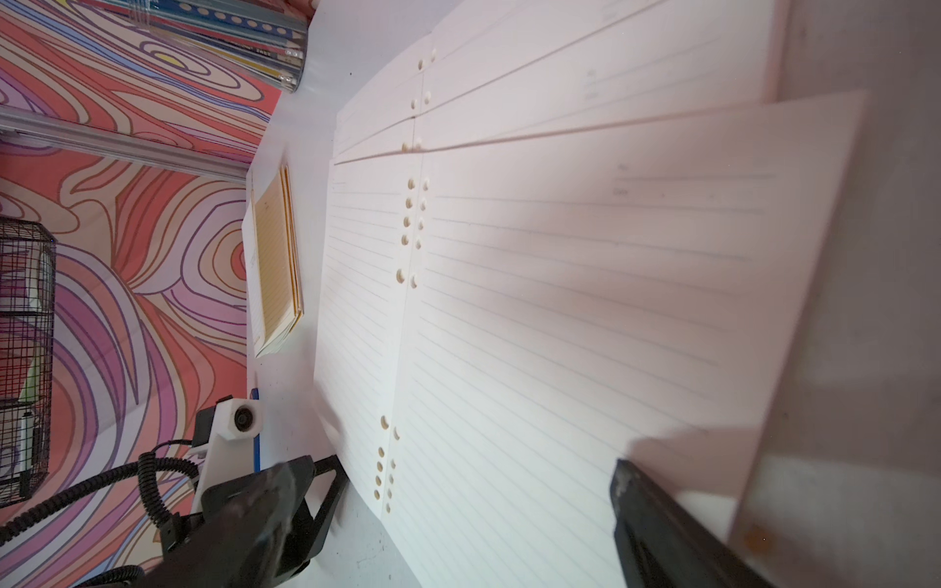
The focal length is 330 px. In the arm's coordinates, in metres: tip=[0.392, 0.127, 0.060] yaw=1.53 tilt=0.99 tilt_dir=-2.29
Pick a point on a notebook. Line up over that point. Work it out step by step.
Notebook: at (570, 258)
Going straight down, the gripper lands at: (548, 446)
Error right in the image ≈ 0.012 m
Error up in the image ≈ 0.065 m
Image right, in the arm's axes = (cos(yaw), sin(yaw)) = (cos(1.53), sin(1.53)) = (0.041, 0.999)
Image up, in the arm's axes = (-sin(yaw), cos(yaw)) = (-0.999, 0.041)
Move = error right * image right + error up * image up = 0.012 * (0.041, 0.999) + 0.065 * (-0.999, 0.041) = (-0.064, 0.015) m
Goal = tip + move = (0.392, 0.127) + (-0.064, 0.015) = (0.328, 0.142) m
Distance to move = sqrt((-0.064)^2 + 0.015^2) = 0.066 m
Lined up to begin with (within 0.02 m)? 0.066 >= 0.02, so no
